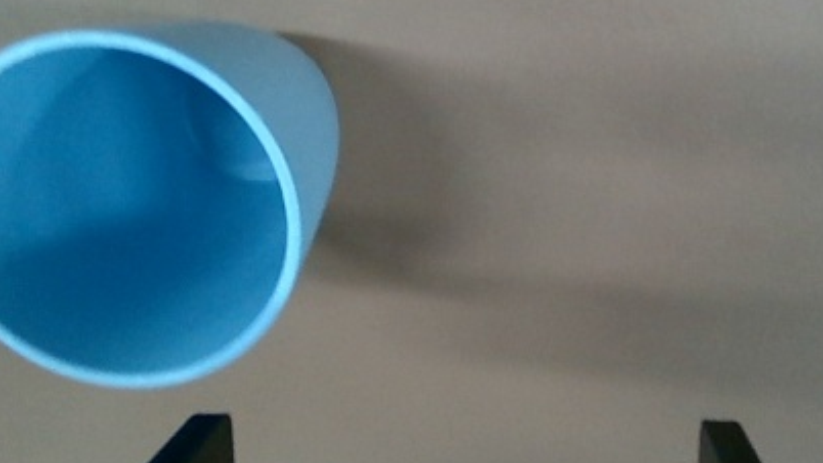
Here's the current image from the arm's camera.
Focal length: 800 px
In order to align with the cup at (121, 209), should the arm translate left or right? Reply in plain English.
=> To line up with the cup at (121, 209), the gripper must shift left.
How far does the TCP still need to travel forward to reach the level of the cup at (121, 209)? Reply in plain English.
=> Projected onto the approach axis, the distance from the fingertips to the cup at (121, 209) comes to 7.1 cm.
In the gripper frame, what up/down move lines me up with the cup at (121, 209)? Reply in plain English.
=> The up/down offset of the cup at (121, 209) from the tool axis, in the end effector's frame, is 3.4 cm up.
